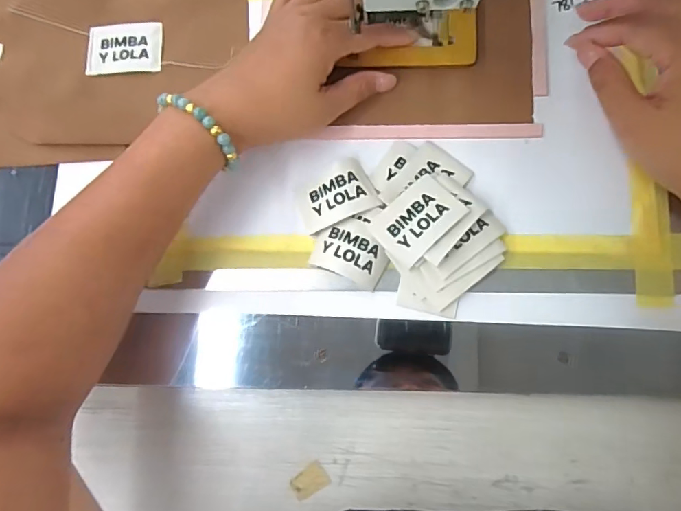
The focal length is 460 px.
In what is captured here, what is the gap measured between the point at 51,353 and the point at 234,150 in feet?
0.495

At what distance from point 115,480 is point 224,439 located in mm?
82

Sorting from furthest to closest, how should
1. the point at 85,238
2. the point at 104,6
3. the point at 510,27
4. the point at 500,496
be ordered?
the point at 104,6 → the point at 510,27 → the point at 500,496 → the point at 85,238

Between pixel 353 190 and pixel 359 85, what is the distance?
0.244ft

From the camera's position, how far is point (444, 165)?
322 millimetres

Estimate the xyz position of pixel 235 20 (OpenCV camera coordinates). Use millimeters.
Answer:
(-81, -183, 362)

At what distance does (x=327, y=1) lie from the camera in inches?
12.01

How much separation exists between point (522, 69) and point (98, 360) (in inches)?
13.47

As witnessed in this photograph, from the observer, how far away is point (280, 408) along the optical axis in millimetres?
328

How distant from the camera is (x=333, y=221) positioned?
317 millimetres

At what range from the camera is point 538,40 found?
1.089ft

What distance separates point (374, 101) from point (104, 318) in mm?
225

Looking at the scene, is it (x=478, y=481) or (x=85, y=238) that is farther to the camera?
(x=478, y=481)

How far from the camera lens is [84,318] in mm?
255

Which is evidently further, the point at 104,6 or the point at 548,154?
the point at 104,6

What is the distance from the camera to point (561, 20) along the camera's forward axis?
0.332 meters

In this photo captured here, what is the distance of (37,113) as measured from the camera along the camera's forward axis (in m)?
0.358

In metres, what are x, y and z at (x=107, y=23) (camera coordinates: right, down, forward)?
(-0.182, -0.181, 0.370)

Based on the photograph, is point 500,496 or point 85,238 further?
point 500,496

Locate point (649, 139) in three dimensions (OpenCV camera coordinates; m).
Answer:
(0.182, -0.068, 0.262)

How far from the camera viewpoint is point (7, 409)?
24.0cm

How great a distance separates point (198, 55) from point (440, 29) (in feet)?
0.608

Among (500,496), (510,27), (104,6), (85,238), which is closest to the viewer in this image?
(85,238)
